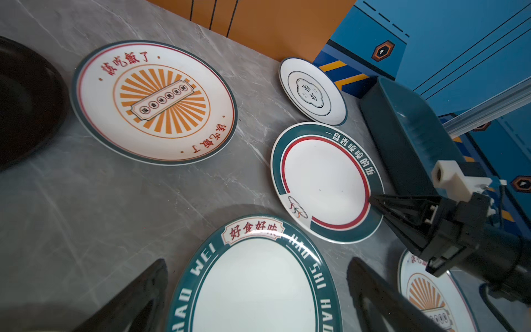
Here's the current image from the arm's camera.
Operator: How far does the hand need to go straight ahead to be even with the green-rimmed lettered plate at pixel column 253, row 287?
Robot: Looks like 55mm.
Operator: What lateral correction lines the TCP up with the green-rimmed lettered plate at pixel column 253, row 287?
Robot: Around 7mm to the left.
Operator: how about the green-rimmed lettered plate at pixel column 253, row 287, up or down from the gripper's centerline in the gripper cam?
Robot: It's down.
